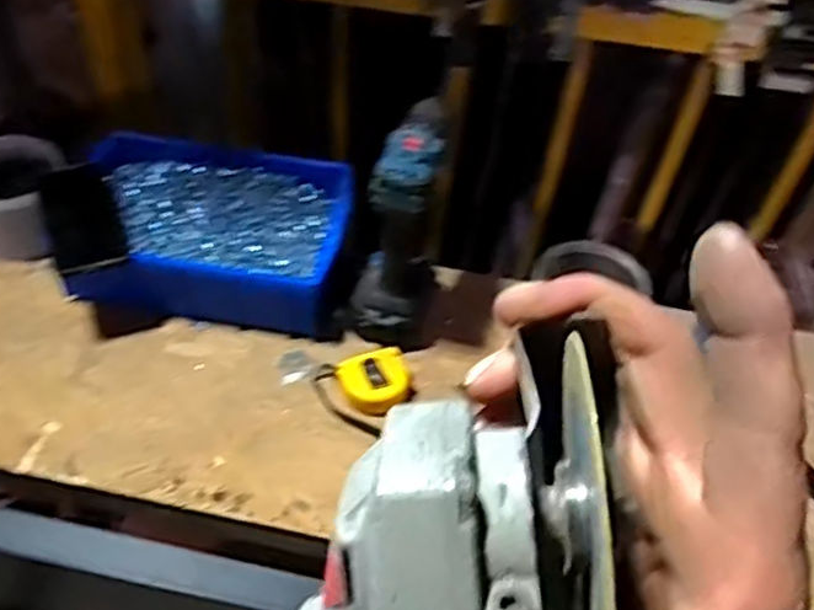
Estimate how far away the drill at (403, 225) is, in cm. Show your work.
Edges: (425, 99), (384, 345)
True size ≈ 25.1 cm
Size in the image = sqrt((425 - 384)^2 + (345 - 99)^2) = 249 px
Focal length ≈ 820 px
Depth = focal length * true size / size in the image = 820 * 25.1 / 249 = 82.7 cm
